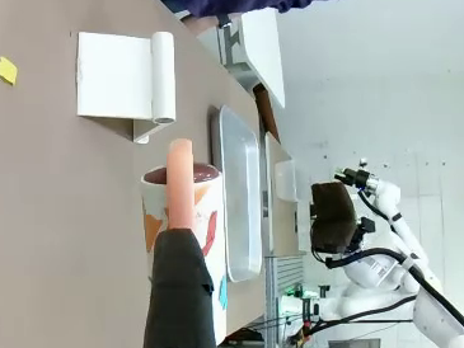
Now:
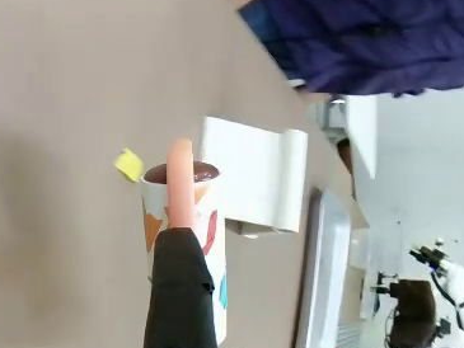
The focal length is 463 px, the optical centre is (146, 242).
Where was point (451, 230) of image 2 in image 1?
[378, 155]
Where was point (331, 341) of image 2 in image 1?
[258, 257]
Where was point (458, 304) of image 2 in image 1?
[390, 218]
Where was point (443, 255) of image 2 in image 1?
[368, 175]
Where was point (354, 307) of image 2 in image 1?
[289, 239]
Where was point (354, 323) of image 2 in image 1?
[292, 255]
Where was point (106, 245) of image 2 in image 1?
out of view
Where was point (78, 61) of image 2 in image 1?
out of view
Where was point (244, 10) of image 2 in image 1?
out of view
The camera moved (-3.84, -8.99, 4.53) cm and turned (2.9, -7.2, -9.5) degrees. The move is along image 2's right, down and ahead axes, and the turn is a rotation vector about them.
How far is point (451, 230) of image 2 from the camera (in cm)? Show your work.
In image 1: (378, 155)
Lens distortion: too large to triangulate
Estimated depth ≈ 317.7 cm
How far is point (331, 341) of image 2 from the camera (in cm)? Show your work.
In image 1: (258, 257)
Lens distortion: too large to triangulate
Estimated depth ≈ 100.3 cm
